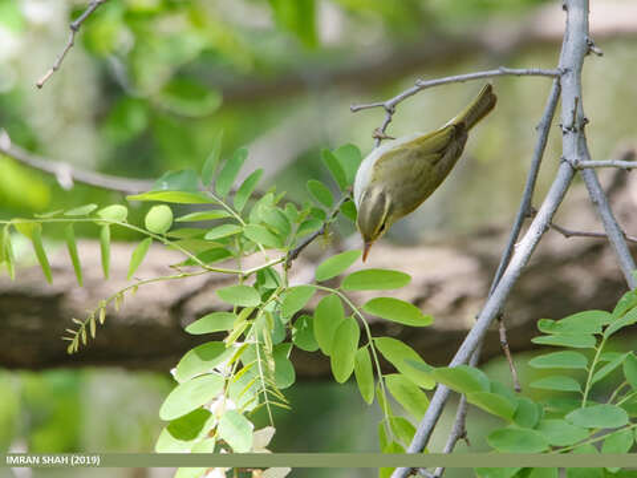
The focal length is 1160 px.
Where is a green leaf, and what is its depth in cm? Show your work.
Pixel: (174, 197)
Edges: (126, 197), (214, 199)
Size in pixels = sqrt((214 - 126)**2 + (199 - 197)**2) = 88 px
Actual size ~ 4.1 cm
Distance = focal length * actual size / size in pixels = 1160 * 4.1 / 88 = 54.0 cm
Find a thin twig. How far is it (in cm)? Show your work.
Pixel: (528, 183)
Edges: (491, 292), (558, 80)
Size in pixels = sqrt((558 - 491)**2 + (292 - 80)**2) = 222 px
Actual size ~ 10.9 cm
Distance = focal length * actual size / size in pixels = 1160 * 10.9 / 222 = 57.0 cm
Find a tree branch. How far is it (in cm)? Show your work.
Pixel: (439, 82)
Edges: (352, 112), (559, 72)
Size in pixels = sqrt((559 - 352)**2 + (112 - 72)**2) = 211 px
Actual size ~ 10.3 cm
Distance = focal length * actual size / size in pixels = 1160 * 10.3 / 211 = 56.6 cm
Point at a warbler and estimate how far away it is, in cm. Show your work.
Pixel: (410, 170)
Edges: (357, 222), (493, 92)
Size in pixels = sqrt((493 - 357)**2 + (222 - 92)**2) = 188 px
Actual size ~ 10.6 cm
Distance = focal length * actual size / size in pixels = 1160 * 10.6 / 188 = 65.4 cm
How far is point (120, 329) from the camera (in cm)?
87.8
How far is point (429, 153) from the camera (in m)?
0.66
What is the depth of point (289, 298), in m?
0.50
